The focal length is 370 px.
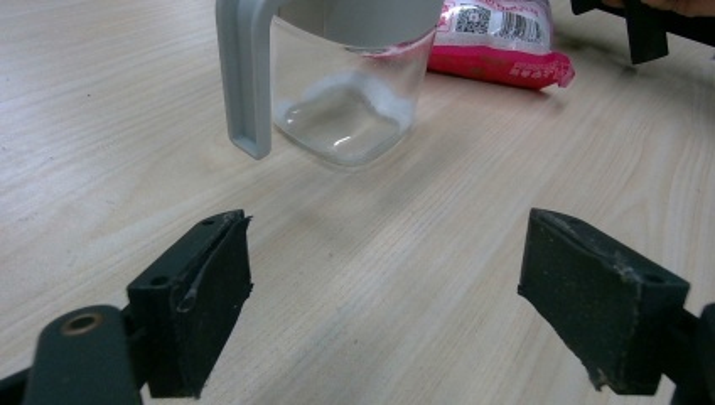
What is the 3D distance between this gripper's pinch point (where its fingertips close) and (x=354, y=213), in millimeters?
65

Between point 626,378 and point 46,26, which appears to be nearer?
point 626,378

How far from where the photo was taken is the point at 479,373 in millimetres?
134

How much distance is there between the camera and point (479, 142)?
8.93 inches

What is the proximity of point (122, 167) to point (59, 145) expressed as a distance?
0.04 meters

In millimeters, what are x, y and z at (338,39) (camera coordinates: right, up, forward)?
(-8, 65, 145)

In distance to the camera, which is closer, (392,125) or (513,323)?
(513,323)

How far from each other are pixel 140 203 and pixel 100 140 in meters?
0.06

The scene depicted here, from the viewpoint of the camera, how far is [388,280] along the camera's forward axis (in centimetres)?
15.5

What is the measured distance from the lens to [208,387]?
0.399 ft

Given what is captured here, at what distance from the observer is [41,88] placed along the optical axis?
0.717ft

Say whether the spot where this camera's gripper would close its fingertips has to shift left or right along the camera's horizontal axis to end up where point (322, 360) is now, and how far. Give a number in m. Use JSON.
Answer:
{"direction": "left", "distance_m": 0.022}

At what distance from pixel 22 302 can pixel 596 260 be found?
18.2 cm

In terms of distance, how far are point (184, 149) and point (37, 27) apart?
0.19 meters

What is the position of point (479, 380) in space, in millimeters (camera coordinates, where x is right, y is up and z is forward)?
(44, -64, 132)

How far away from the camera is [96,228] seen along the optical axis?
15.8 cm

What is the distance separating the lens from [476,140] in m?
0.23

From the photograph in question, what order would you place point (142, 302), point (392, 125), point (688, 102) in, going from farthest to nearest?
1. point (688, 102)
2. point (392, 125)
3. point (142, 302)

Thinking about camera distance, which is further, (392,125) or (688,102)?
(688,102)

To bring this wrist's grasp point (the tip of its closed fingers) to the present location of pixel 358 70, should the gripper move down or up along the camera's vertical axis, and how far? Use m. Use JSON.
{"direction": "up", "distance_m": 0.066}

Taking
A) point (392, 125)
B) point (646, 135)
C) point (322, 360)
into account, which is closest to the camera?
point (322, 360)

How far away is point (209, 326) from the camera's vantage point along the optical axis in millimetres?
75

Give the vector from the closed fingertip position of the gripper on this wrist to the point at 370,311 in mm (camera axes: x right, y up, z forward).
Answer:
(-5, -36, 32)

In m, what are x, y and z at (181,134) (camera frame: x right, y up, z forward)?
(-0.099, 0.038, 0.204)

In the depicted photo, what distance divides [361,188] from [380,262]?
0.148ft

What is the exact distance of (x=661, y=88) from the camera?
0.988 ft
